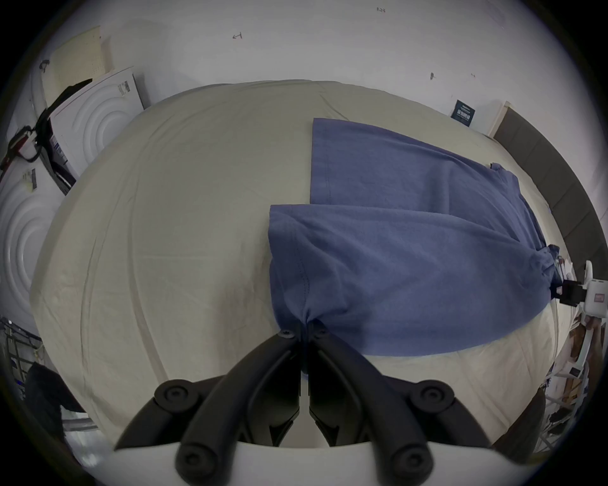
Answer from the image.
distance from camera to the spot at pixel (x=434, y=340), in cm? 15.1 cm
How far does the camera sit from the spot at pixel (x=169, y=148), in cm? 23.9 cm
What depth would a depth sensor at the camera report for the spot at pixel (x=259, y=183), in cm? 18.9 cm
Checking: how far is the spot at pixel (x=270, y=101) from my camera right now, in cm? 34.4 cm
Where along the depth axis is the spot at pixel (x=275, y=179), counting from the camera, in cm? 19.3 cm
